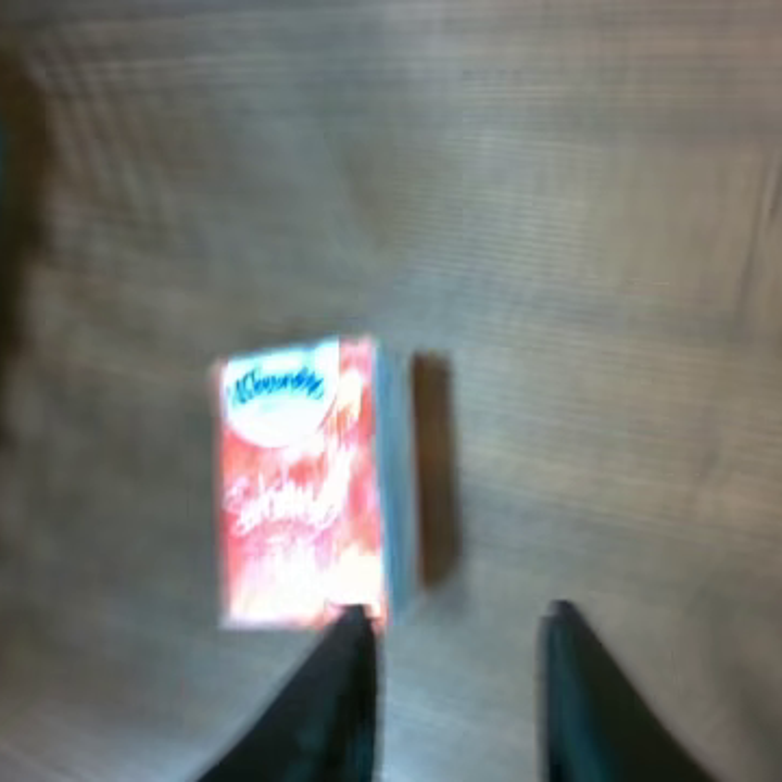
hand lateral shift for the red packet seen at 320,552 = Left: 4 cm
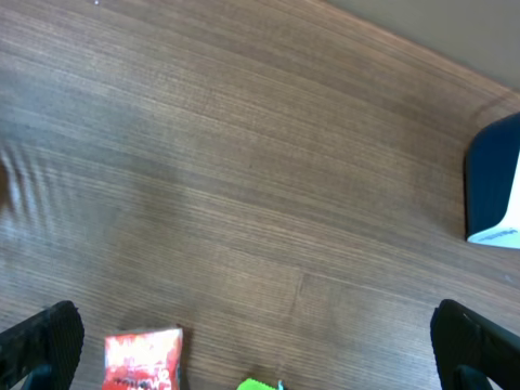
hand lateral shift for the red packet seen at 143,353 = Left: 8 cm
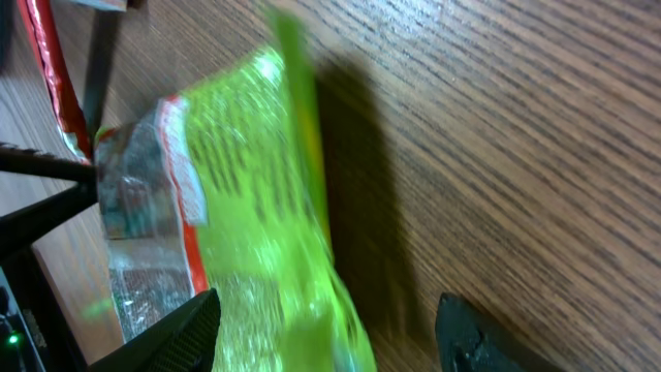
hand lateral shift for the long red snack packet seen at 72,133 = Left: 16 cm
